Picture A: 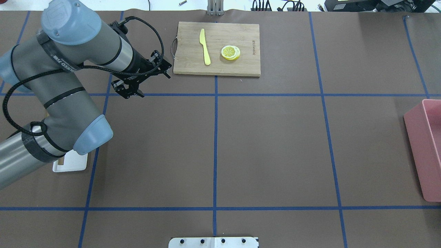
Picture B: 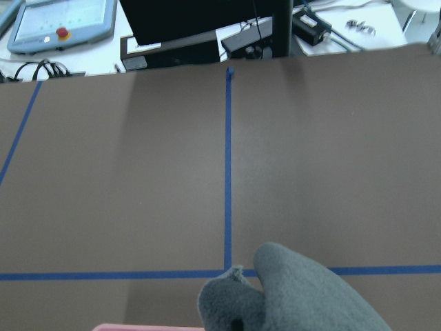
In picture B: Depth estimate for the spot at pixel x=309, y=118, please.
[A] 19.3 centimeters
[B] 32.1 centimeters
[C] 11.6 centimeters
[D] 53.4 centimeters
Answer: D
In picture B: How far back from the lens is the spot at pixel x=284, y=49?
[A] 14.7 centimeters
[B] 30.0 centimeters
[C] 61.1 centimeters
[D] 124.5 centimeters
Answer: C
